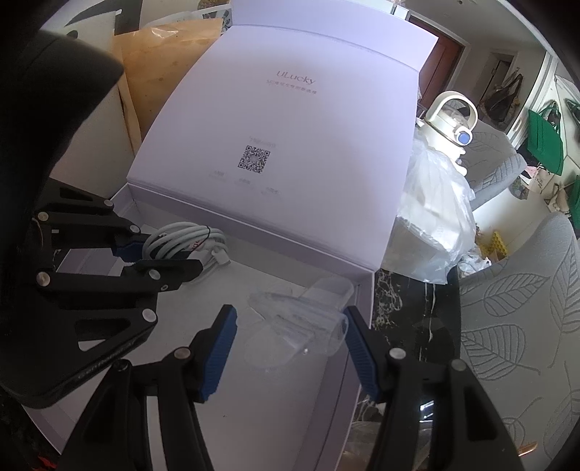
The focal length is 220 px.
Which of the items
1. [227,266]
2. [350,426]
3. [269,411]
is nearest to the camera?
[350,426]

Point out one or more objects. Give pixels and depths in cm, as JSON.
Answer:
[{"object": "lavender box", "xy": [347, 380], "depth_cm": 11.7}]

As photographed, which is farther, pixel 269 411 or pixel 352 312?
pixel 269 411

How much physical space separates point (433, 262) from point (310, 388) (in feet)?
0.496

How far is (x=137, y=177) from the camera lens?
0.153m

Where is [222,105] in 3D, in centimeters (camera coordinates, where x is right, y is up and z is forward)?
(-5.5, 12.1, 15.1)

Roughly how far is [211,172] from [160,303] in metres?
0.113

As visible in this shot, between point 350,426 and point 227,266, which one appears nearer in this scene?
point 350,426

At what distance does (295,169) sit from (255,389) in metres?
0.163

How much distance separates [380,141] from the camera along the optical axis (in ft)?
0.488

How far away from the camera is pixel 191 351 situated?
0.241ft

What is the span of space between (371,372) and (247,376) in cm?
10.9

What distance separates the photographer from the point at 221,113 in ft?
0.495

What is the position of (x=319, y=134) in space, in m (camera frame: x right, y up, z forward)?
(0.023, 0.087, 0.149)

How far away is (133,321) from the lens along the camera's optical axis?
7.2cm

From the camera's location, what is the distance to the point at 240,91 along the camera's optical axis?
0.151 metres

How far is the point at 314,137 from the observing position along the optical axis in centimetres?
14.9

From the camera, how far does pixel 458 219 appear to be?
5.98 inches
